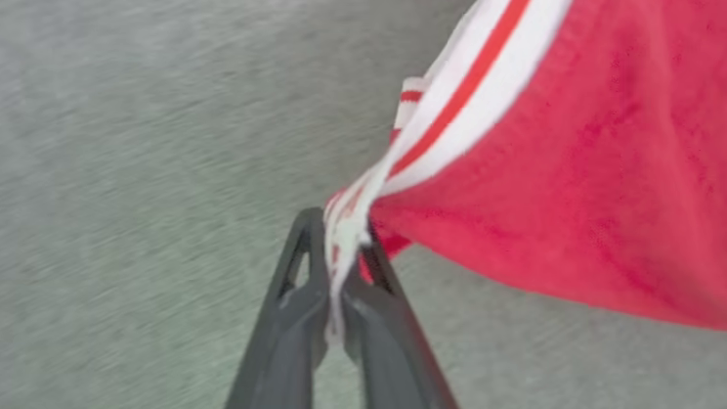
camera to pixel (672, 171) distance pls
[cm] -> About 15.4 cm.
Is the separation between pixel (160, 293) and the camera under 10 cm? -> no
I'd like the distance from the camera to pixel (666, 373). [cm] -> Estimated at 17.0 cm.
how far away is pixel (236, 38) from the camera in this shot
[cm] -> Depth: 14.8 cm.
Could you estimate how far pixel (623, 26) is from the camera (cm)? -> Looks like 15.1 cm.
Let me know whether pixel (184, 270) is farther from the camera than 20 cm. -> no
